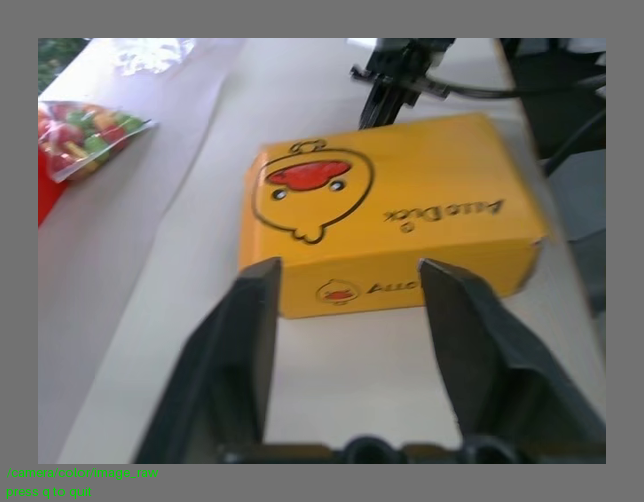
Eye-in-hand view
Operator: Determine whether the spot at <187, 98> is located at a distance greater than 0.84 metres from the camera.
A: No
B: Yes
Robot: A
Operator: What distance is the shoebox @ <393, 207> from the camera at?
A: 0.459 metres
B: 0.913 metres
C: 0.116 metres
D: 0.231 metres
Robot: D
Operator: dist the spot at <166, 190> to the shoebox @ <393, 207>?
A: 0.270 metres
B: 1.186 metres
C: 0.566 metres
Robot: A
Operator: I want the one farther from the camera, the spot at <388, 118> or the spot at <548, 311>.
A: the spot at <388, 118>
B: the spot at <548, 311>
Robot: A
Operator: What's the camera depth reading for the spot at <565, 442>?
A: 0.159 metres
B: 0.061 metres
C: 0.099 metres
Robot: B
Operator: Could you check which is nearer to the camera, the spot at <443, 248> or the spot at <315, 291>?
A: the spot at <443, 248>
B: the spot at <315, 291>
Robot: A
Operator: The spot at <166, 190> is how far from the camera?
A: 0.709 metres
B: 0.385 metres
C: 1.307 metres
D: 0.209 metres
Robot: B
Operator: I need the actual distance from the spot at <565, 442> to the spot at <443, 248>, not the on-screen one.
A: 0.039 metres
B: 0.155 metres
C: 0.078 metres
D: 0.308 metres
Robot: B
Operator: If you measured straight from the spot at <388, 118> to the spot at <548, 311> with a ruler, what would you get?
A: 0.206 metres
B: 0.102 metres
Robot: A
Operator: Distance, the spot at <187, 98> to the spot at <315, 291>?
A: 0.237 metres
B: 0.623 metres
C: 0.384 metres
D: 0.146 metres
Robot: C
